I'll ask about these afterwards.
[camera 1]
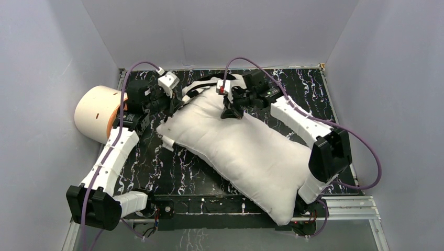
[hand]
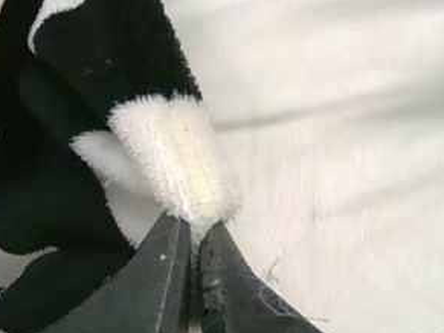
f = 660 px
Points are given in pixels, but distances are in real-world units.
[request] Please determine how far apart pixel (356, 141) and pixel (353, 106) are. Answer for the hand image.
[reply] around 1.1cm
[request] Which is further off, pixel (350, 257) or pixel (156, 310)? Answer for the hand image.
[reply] pixel (350, 257)
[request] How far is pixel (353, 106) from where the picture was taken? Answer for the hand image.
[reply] around 20.4cm
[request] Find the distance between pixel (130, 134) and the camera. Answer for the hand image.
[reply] around 16.2cm
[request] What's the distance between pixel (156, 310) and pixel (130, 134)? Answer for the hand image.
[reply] around 7.8cm
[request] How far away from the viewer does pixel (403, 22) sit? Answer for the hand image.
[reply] around 20.9cm
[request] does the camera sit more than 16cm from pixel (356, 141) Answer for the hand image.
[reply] yes
